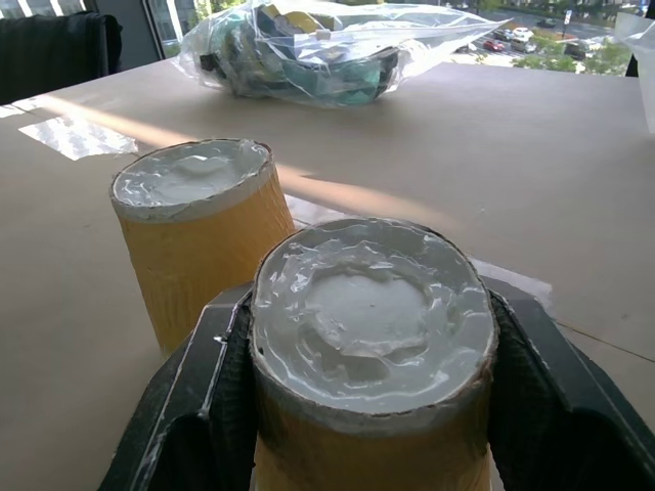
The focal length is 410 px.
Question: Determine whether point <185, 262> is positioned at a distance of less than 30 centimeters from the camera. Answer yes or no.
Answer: yes

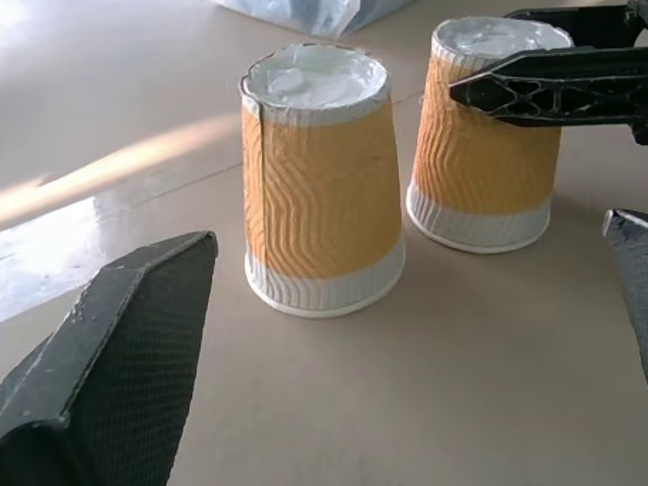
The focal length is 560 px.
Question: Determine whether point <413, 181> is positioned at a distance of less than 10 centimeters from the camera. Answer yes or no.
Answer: no

